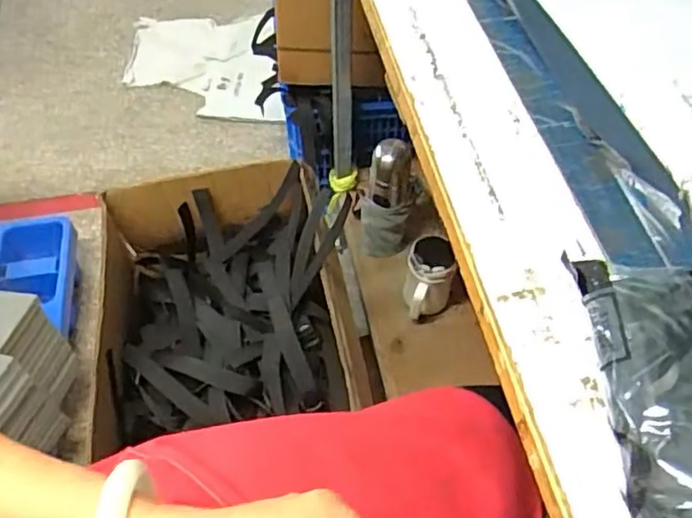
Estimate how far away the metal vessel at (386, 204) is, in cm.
105.2
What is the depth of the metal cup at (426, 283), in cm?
101.7
